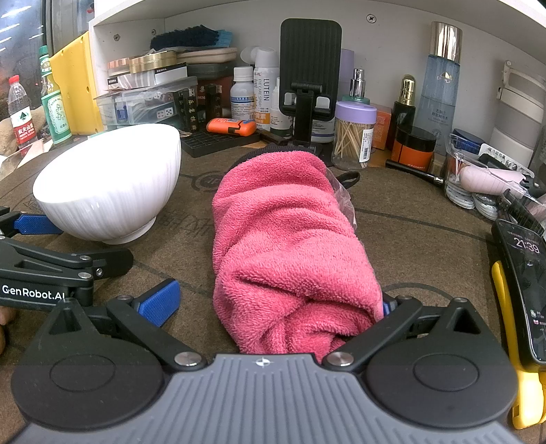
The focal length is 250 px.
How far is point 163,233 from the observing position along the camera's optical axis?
191 millimetres

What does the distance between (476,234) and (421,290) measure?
106mm

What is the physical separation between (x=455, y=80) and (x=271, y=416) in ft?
1.252

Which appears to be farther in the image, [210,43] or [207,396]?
[210,43]

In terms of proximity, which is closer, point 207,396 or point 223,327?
point 207,396

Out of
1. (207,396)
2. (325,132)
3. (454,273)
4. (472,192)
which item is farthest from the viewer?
(325,132)

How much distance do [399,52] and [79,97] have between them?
0.569 metres

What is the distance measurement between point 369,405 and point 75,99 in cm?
59.5

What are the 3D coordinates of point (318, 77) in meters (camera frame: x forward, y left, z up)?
(0.243, -0.049, 0.154)

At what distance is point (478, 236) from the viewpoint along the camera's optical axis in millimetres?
184

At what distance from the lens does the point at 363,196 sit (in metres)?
0.231

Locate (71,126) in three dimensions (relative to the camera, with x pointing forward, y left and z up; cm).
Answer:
(40.8, 43.7, 21.1)

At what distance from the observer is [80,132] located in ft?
1.348

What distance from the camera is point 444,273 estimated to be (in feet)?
0.517

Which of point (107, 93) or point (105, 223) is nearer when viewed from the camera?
point (105, 223)

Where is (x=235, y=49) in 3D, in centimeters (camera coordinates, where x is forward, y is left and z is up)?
(34.7, 5.8, 27.9)

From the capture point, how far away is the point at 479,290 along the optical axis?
142mm

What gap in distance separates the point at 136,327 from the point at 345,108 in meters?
0.258

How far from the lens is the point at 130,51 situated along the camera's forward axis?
1.177 feet

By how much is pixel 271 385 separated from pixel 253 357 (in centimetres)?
1.1

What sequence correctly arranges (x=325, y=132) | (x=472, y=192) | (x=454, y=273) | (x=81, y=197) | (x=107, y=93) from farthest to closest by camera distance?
(x=107, y=93) → (x=325, y=132) → (x=472, y=192) → (x=454, y=273) → (x=81, y=197)

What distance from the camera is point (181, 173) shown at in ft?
0.885

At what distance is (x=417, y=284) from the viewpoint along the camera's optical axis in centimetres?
15.2
